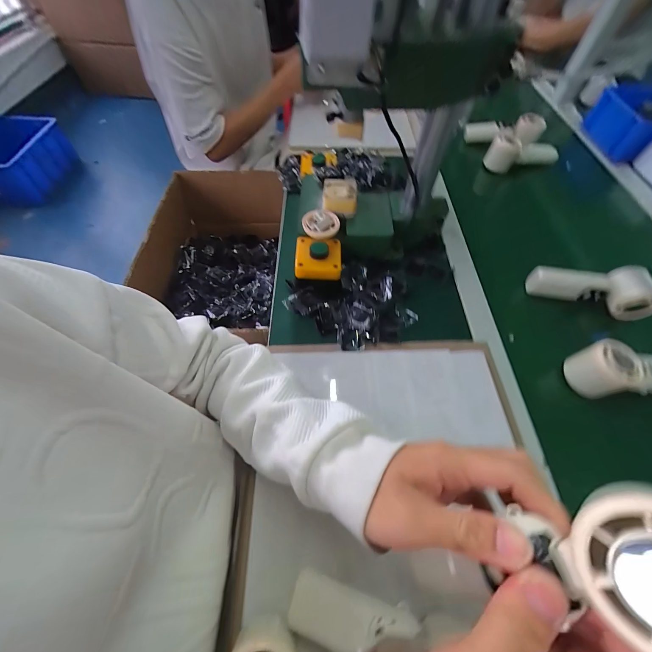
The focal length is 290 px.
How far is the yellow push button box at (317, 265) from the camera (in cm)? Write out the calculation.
Opposite edges: (294, 258), (341, 258)
Real span ≈ 7.3 cm
Span in the image = 341 - 294 = 47 px
Depth = focal length * real span / span in the image = 290 * 7.3 / 47 = 45.0 cm
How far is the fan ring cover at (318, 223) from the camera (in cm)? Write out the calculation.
Opposite edges: (301, 224), (340, 224)
Real span ≈ 6.1 cm
Span in the image = 340 - 301 = 39 px
Depth = focal length * real span / span in the image = 290 * 6.1 / 39 = 45.4 cm
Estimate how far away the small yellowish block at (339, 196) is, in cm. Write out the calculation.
Opposite edges: (346, 178), (346, 218)
Real span ≈ 6.6 cm
Span in the image = 218 - 178 = 40 px
Depth = focal length * real span / span in the image = 290 * 6.6 / 40 = 47.9 cm
